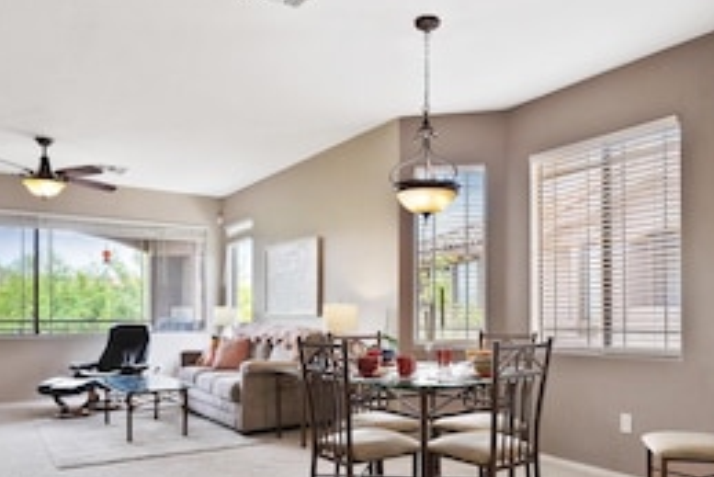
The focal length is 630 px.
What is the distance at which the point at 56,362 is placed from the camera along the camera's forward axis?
7727 millimetres

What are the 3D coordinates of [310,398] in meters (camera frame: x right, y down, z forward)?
(-0.25, 0.90, 3.38)

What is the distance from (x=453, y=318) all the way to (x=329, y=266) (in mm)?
1731

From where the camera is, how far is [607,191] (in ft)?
14.0

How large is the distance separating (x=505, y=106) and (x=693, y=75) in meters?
1.50

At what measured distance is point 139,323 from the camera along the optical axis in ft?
26.2

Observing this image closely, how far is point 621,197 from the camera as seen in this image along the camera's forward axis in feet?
13.7

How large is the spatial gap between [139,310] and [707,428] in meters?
6.94

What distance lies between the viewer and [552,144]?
4.67 m

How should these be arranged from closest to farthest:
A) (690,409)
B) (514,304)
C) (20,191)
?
(690,409) < (514,304) < (20,191)

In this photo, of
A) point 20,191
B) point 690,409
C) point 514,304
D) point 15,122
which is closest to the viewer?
point 690,409

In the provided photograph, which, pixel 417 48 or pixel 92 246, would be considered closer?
pixel 417 48

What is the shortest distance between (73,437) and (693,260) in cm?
511

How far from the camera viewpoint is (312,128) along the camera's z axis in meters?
5.85

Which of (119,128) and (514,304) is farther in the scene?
(119,128)

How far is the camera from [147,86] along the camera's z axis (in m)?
4.89

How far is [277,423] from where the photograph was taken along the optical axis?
5.57 metres

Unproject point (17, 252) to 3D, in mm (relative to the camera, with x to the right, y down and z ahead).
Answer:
(-4020, 239, 7733)

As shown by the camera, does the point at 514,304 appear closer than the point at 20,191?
Yes

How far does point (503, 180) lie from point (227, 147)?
2.91m

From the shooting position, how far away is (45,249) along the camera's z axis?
7898mm

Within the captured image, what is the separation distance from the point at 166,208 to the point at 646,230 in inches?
253

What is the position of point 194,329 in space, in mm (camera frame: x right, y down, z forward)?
(-2226, 1330, 8717)
